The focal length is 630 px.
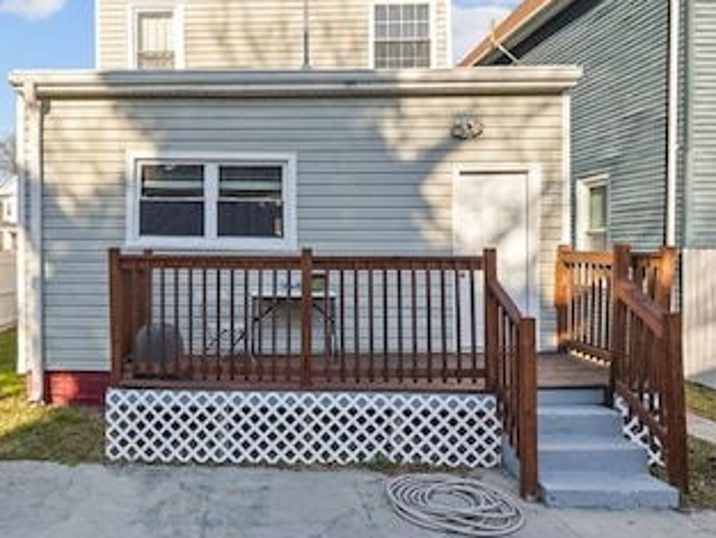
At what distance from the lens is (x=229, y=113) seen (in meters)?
6.36

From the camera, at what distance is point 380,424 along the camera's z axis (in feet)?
18.4

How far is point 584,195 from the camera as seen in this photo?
40.8 ft

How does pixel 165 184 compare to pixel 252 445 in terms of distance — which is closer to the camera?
pixel 252 445

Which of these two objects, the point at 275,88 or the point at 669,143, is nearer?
the point at 275,88

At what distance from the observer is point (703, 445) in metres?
6.51

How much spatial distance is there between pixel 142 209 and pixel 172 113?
3.56 ft

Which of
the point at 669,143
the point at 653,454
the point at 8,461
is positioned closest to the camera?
the point at 8,461

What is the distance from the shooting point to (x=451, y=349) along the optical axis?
22.3ft

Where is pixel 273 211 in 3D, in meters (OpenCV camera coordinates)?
(-0.93, -0.63, 6.65)

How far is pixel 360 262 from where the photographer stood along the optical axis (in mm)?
5277

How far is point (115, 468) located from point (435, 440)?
8.58 ft

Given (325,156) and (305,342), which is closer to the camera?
(305,342)

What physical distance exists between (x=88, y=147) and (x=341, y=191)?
275cm

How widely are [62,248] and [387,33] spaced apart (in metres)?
6.98

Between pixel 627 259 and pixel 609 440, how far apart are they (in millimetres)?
1439

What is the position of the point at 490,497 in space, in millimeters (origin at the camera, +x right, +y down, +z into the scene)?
(845, 1542, 4885)

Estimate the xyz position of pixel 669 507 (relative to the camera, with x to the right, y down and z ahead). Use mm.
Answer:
(2011, 1553, 5039)

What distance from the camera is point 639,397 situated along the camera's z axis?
18.2ft

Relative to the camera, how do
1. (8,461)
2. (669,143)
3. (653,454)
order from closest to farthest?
(8,461) → (653,454) → (669,143)

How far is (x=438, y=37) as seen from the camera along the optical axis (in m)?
10.8

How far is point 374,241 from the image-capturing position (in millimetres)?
6811

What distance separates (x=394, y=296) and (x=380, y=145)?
1572mm
